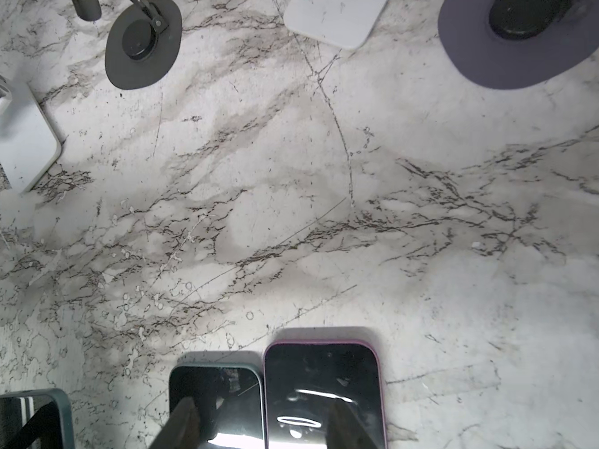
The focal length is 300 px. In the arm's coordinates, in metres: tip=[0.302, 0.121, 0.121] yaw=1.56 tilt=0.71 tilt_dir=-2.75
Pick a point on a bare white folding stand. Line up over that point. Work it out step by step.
Bare white folding stand: pixel (333, 15)
Where the gripper would land: (307, 360)
Error right in the picture ~ 0.026 m
Error up in the picture ~ 0.219 m
Picture right, in the arm's axes = (cos(yaw), sin(yaw)) = (cos(1.56), sin(1.56)) = (0.011, 1.000)
Picture up, in the arm's axes = (-sin(yaw), cos(yaw)) = (-1.000, 0.011)
Move = error right * picture right + error up * picture up = 0.026 * (0.011, 1.000) + 0.219 * (-1.000, 0.011) = (-0.219, 0.028) m
New position = tip + move = (0.302, 0.121) + (-0.219, 0.028) = (0.083, 0.149) m
Length of the move = sqrt((-0.219)**2 + 0.028**2) = 0.221 m
Lined up before moving (within 0.02 m)? 0.221 >= 0.02, so no
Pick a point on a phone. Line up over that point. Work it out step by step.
Phone: pixel (225, 388)
Where the gripper would land: (307, 360)
Error right in the picture ~ -0.057 m
Error up in the picture ~ -0.020 m
Picture right, in the arm's axes = (cos(yaw), sin(yaw)) = (cos(1.56), sin(1.56)) = (0.011, 1.000)
Picture up, in the arm's axes = (-sin(yaw), cos(yaw)) = (-1.000, 0.011)
Move = error right * picture right + error up * picture up = -0.057 * (0.011, 1.000) + (-0.020) * (-1.000, 0.011) = (0.019, -0.057) m
New position = tip + move = (0.302, 0.121) + (0.019, -0.057) = (0.321, 0.064) m
Length of the move = sqrt(0.019**2 + (-0.057)**2) = 0.060 m
Lined up before moving (within 0.02 m)? 0.060 >= 0.02, so no
